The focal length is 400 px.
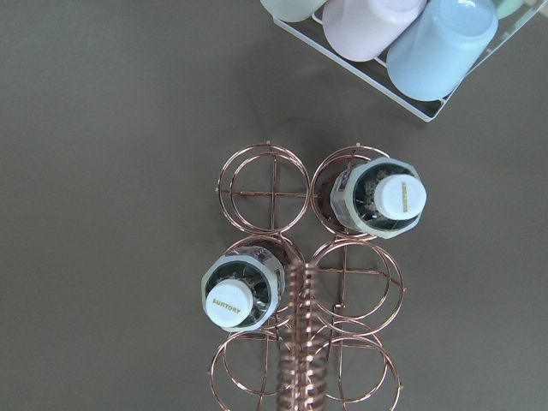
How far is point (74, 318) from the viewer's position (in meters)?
0.499

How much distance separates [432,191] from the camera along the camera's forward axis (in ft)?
1.544

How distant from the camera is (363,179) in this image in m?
0.335

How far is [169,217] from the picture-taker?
1.620 feet

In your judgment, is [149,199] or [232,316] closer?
[232,316]

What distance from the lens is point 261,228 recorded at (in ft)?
1.593

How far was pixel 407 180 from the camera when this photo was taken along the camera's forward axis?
298 mm

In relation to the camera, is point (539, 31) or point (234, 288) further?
point (539, 31)

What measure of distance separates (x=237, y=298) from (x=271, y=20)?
0.355 metres

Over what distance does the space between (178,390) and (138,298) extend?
0.403 ft

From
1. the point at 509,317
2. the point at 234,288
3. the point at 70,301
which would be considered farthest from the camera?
the point at 70,301

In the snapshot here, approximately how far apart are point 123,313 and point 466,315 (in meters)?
0.413

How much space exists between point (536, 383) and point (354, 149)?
344 millimetres

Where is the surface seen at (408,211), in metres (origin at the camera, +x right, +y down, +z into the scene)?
(0.099, 0.002, 0.296)

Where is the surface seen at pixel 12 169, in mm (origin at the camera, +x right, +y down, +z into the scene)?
(-335, -50, 508)

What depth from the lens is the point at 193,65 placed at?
0.495 m

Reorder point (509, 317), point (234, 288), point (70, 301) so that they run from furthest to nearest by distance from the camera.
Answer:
point (70, 301) → point (509, 317) → point (234, 288)

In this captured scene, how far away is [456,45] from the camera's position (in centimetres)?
31.5

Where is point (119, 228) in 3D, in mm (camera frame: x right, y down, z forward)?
(-193, 25, 498)

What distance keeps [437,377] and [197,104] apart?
0.437 metres

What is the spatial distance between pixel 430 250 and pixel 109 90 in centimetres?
44.1

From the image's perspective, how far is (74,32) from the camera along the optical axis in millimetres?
506
